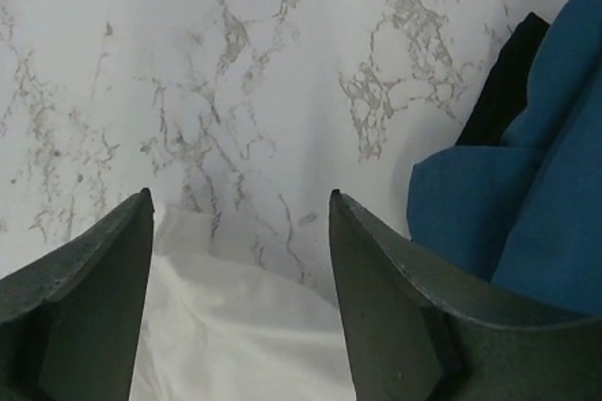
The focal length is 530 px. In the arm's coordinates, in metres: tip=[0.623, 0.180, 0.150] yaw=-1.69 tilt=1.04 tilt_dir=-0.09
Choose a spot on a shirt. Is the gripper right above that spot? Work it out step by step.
Shirt: at (235, 351)
Where the gripper would land: (251, 218)
Offset right in the picture ≈ -0.008 m
Offset up in the picture ≈ -0.067 m
Picture right, in the arm's axes = (cos(yaw), sin(yaw)) = (cos(-1.69), sin(-1.69)) = (-0.119, -0.993)
Picture up, in the arm's axes = (-sin(yaw), cos(yaw)) = (0.993, -0.119)
Move = offset right × picture right + offset up × picture up = -0.008 × (-0.119, -0.993) + (-0.067) × (0.993, -0.119) = (-0.066, 0.016) m
Target = tip + move = (0.623, 0.180) + (-0.066, 0.016) = (0.557, 0.196) m
Length of the move = √((-0.066)² + 0.016²) = 0.068 m
Lined up (within 0.02 m)? 0.068 ≥ 0.02, so no
